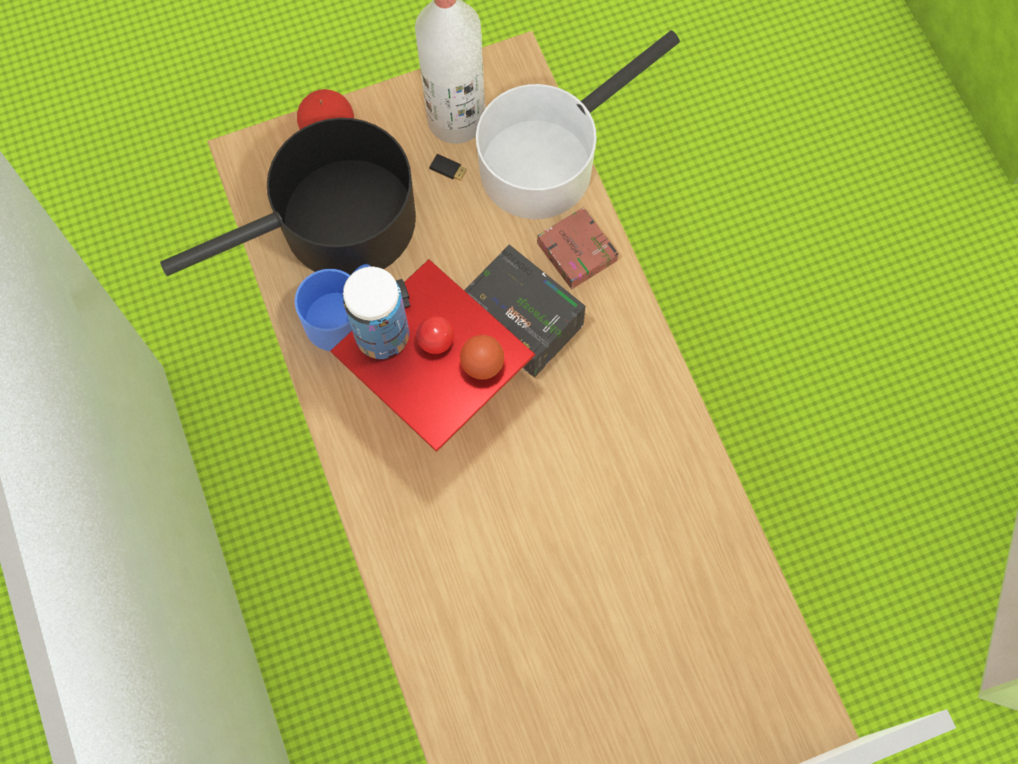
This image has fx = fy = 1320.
the box at pixel <528, 306> depth: 1.80 metres
the pot at pixel <330, 200> depth: 1.93 metres
the ball at pixel <482, 356> depth: 1.66 metres
pixel <349, 176> depth: 1.94 metres
pixel <815, 122> depth: 2.82 metres
